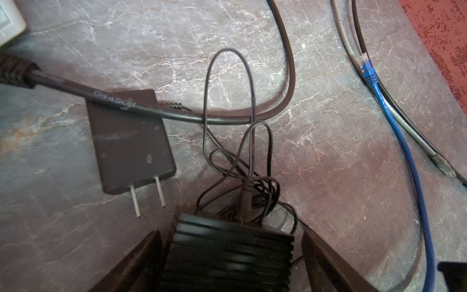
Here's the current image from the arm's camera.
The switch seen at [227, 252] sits 1.8 centimetres from the gripper's fingertips.
